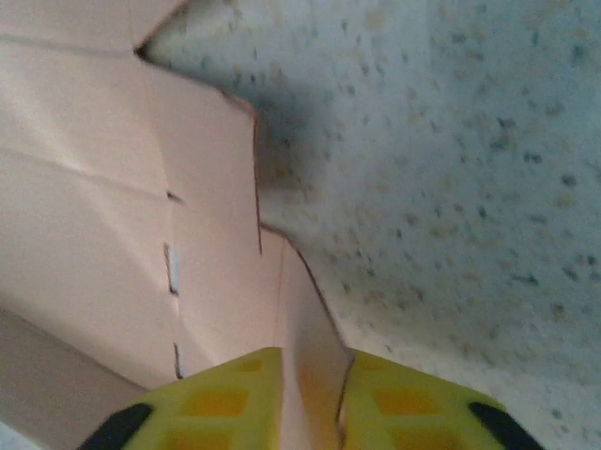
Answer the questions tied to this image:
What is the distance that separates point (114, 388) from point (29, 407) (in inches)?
1.29

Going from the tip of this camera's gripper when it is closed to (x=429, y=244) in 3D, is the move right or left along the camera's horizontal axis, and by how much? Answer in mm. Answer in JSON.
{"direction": "right", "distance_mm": 28}

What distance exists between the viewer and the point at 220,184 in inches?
3.98

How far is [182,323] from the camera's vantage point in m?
0.136

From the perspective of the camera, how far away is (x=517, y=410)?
9.3 cm

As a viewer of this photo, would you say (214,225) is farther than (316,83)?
Yes

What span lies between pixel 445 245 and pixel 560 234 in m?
0.022

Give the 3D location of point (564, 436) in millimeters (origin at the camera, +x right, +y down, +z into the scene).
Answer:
(65, 51, 90)

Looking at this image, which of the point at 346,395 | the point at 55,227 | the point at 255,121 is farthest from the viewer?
the point at 55,227

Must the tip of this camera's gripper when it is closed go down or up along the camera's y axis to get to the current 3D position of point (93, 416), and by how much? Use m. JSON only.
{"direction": "down", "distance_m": 0.046}

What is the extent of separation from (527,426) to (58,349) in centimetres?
20.3

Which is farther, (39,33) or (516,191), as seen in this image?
(39,33)

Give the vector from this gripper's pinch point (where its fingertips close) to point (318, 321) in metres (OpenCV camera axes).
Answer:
(0.003, -0.011, 0.001)

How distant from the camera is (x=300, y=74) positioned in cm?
8.2

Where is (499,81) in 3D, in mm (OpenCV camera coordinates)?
(36, -27, 67)

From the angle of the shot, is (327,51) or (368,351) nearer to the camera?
(327,51)

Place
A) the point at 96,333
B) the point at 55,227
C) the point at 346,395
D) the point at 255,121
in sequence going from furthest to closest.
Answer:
the point at 96,333, the point at 55,227, the point at 255,121, the point at 346,395

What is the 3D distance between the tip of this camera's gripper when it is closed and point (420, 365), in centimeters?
3.2

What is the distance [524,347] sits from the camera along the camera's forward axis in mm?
85

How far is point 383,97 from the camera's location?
0.252ft

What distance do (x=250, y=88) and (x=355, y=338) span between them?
0.241 ft

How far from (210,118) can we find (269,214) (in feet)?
0.095

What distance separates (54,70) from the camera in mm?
112

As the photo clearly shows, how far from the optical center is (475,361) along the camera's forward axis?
0.092 metres

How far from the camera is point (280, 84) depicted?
0.279ft

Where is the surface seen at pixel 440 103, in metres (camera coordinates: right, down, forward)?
(0.028, -0.025, 0.073)
